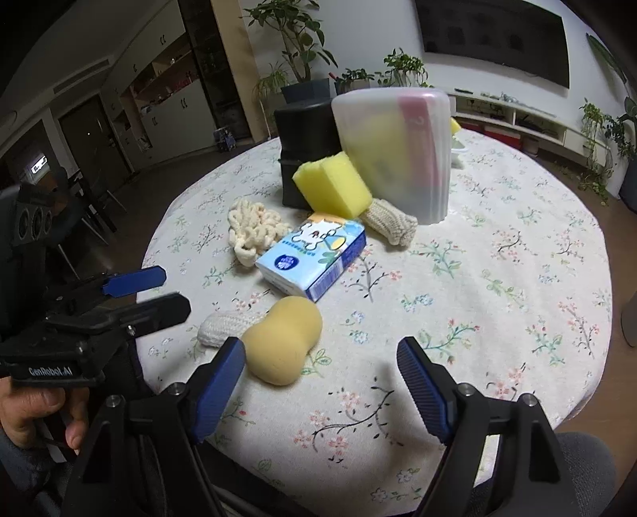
farther of the translucent lidded box at <398, 151> and the tan gourd-shaped sponge at <283, 342> = The translucent lidded box.
the cream knit roll at <392, 222> depth (from camera) = 192 mm.
farther from lens, the surface at <389, 478> or the blue tissue pack at <315, 254> = The blue tissue pack at <315, 254>.
farther object (the surface at <328, 406> | the surface at <452, 276>) = The surface at <452, 276>.
depth at the surface at <252, 364> = 127 mm.
the surface at <293, 391> depth value = 134 mm.
straight-line distance the translucent lidded box at <398, 151> to the cream knit roll at <392, 222> = 62 mm.
